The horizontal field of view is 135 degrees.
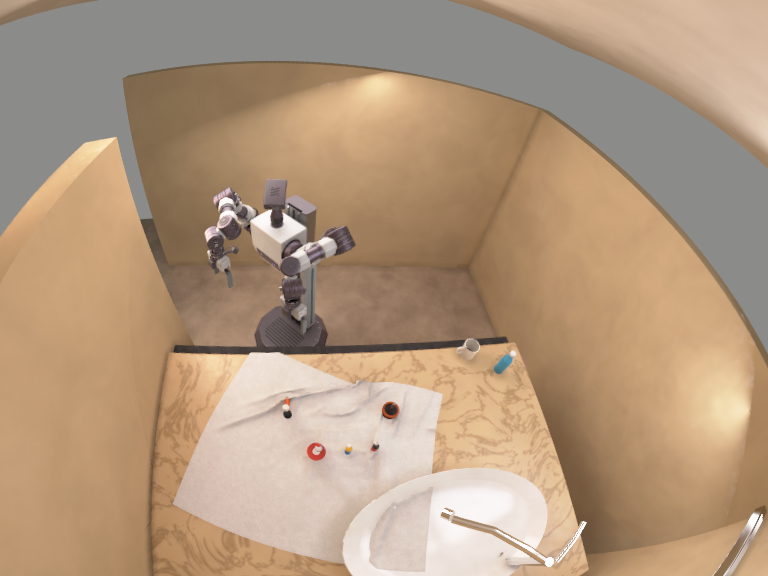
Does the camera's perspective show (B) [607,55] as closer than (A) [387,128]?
Yes

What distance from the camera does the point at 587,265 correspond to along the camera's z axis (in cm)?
184.3

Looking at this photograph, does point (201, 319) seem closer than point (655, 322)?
No

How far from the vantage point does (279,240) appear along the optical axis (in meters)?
1.462

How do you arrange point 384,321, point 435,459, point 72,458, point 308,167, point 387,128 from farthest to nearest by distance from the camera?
point 384,321
point 308,167
point 387,128
point 435,459
point 72,458

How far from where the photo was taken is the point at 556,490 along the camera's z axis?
1222 mm

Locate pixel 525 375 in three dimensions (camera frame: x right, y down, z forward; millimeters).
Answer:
(793, 490, 1659)

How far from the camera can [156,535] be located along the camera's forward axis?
2.610 feet

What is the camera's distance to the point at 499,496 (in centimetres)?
118.0

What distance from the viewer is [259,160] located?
7.113ft

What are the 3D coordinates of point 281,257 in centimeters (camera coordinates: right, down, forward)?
(-49.5, -14.7, 151.3)

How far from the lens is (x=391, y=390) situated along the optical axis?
1.477 metres

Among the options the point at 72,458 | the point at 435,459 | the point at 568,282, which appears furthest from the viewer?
the point at 568,282

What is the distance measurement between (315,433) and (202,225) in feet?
6.944

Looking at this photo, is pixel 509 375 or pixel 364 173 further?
pixel 364 173

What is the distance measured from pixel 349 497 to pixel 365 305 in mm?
1901

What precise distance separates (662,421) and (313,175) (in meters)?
2.835

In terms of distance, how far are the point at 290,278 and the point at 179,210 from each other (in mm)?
1932

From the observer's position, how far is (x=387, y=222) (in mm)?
2839

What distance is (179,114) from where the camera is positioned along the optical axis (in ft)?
5.677

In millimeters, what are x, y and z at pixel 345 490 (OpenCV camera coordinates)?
(-154, 811, 1122)

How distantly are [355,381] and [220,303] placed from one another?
173.1cm

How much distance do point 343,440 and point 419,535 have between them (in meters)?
0.520
